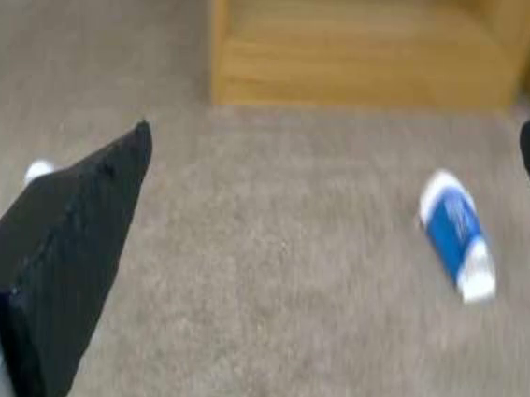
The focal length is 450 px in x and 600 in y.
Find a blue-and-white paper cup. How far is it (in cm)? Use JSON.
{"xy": [458, 246], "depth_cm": 57.7}
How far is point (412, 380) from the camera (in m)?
0.499
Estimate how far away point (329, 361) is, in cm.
49.9
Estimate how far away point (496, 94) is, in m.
0.851
